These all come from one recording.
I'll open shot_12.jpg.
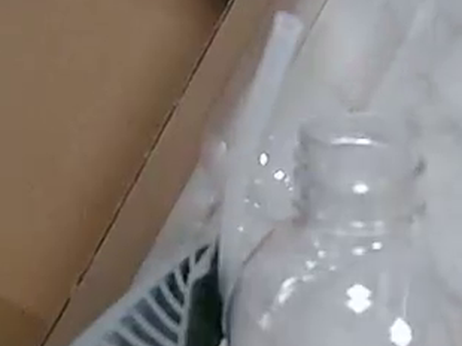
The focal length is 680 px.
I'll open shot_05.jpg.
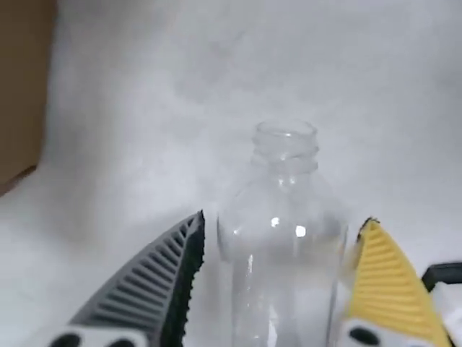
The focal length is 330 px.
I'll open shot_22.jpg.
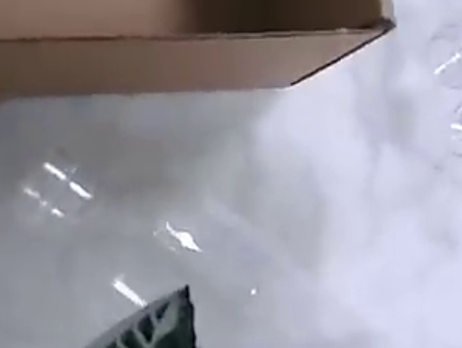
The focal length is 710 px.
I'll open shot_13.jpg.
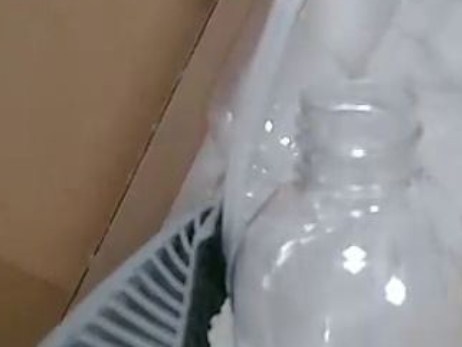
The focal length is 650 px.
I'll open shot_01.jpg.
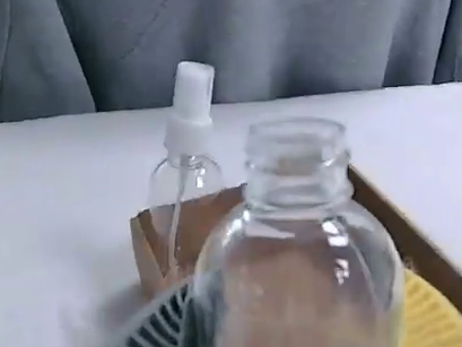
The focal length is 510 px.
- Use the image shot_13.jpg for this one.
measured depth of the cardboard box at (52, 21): 21 centimeters
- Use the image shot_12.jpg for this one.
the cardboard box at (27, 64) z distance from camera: 21 centimeters
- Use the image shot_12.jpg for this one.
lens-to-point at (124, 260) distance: 19 centimeters
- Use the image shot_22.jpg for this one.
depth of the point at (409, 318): 21 centimeters
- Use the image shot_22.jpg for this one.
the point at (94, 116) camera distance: 17 centimeters
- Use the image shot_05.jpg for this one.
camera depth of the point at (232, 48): 10 centimeters
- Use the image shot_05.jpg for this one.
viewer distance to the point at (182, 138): 12 centimeters
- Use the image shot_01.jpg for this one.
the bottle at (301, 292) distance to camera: 9 centimeters
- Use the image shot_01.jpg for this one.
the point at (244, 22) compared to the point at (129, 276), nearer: the point at (129, 276)
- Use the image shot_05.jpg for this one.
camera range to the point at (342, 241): 13 centimeters
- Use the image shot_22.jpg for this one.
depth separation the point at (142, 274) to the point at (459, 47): 4 centimeters
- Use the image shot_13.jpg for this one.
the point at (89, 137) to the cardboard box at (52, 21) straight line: 4 centimeters
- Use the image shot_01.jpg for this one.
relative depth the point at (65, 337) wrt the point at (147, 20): -18 centimeters
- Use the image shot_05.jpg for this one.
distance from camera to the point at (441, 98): 11 centimeters
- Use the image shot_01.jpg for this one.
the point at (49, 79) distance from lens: 51 centimeters
